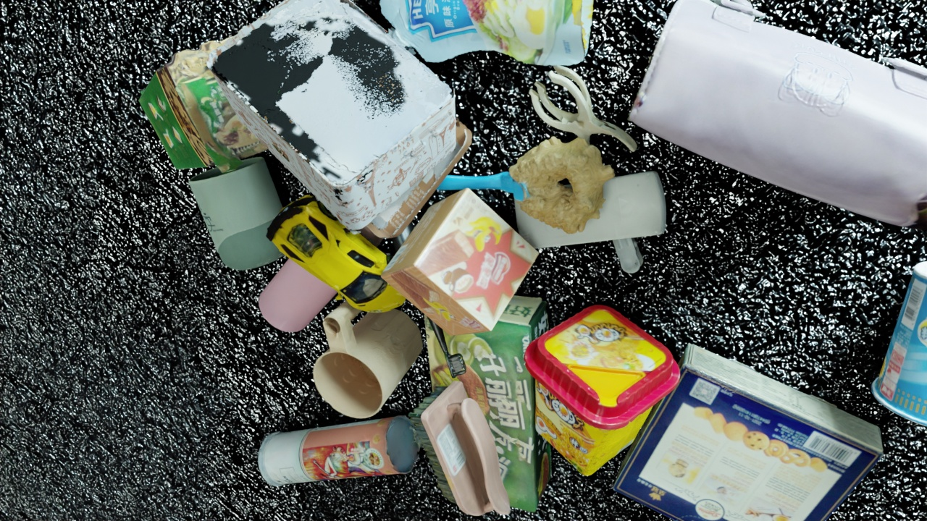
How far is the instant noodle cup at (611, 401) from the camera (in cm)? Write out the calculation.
Edge pixels: (640, 329), (540, 435)
True size ≈ 13.9 cm
Size in pixels = √((640 − 540)² + (435 − 329)²) = 146 px
Focal length ≈ 660 px
Depth = focal length × true size / size in pixels = 660 × 13.9 / 146 = 62.8 cm
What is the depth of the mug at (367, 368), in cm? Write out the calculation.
Edge pixels: (346, 303), (347, 416)
True size ≈ 12.4 cm
Size in pixels = √((347 − 346)² + (416 − 303)²) = 113 px
Depth = focal length × true size / size in pixels = 660 × 12.4 / 113 = 72.4 cm
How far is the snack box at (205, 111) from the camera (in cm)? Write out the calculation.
Edge pixels: (176, 53), (226, 171)
True size ≈ 13.0 cm
Size in pixels = √((226 − 176)² + (171 − 53)²) = 128 px
Depth = focal length × true size / size in pixels = 660 × 13.0 / 128 = 67.0 cm
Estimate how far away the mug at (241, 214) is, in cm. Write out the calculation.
Edge pixels: (216, 168), (256, 267)
True size ≈ 11.9 cm
Size in pixels = √((256 − 216)² + (267 − 168)²) = 107 px
Depth = focal length × true size / size in pixels = 660 × 11.9 / 107 = 73.4 cm
